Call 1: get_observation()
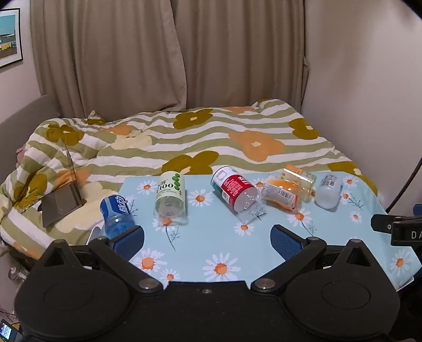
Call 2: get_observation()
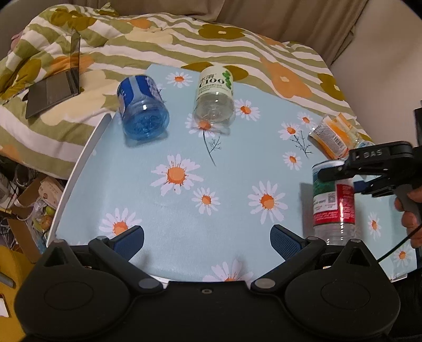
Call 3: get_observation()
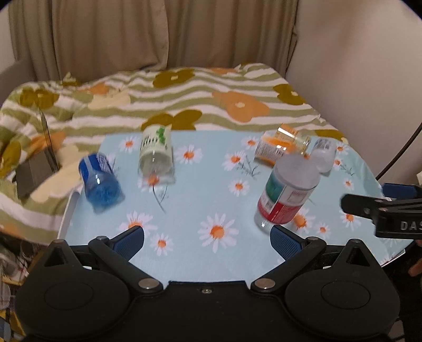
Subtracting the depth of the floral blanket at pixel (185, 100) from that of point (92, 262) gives -774 millimetres.
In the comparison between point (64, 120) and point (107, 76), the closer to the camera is point (64, 120).
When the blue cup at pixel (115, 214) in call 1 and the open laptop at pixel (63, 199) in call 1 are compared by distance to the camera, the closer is the blue cup.
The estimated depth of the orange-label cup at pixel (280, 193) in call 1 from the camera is 386 millimetres.
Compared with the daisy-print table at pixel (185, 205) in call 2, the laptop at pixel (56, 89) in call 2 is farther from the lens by 248 millimetres.
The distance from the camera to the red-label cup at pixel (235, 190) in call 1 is 386 millimetres.
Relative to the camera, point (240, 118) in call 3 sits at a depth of 838 millimetres.
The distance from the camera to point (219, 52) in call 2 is 746 millimetres.
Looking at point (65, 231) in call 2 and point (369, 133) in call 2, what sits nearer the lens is point (65, 231) in call 2.
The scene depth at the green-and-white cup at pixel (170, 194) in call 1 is 374 millimetres.
